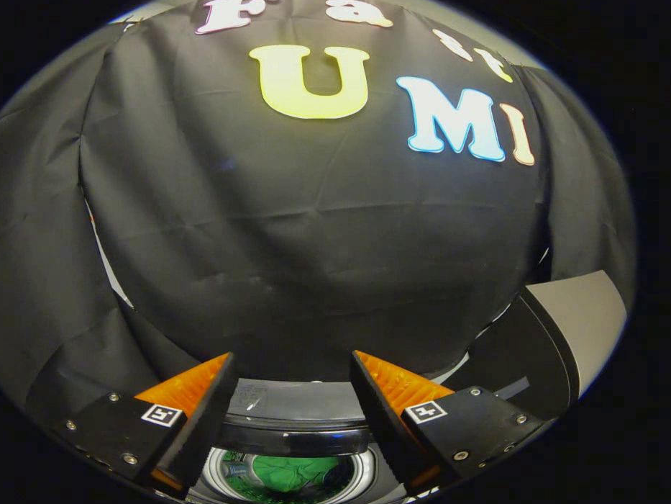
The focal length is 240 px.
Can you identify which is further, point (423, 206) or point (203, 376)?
point (423, 206)

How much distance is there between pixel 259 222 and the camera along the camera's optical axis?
0.54 meters

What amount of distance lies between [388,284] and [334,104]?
1.996 feet

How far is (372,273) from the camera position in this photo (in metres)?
0.68

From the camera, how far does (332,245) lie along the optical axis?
61.9cm

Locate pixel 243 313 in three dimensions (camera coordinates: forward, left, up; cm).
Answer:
(60.3, 25.4, -19.8)

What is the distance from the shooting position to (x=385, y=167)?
0.59 m

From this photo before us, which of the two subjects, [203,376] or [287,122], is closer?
[203,376]

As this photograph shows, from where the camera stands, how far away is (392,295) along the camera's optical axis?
72.9 cm

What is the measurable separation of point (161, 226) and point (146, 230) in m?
0.04

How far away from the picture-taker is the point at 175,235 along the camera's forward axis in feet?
1.54

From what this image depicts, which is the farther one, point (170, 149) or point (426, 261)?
point (426, 261)

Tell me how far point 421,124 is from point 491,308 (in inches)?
36.52

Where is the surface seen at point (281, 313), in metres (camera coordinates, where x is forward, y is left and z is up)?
(0.642, 0.151, -0.203)

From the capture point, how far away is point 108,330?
14.12 inches

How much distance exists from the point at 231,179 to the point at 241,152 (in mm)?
80

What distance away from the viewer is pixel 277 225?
0.56 m

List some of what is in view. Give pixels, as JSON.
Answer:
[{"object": "raised lid", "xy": [557, 338]}, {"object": "washing machine", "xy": [290, 407]}]
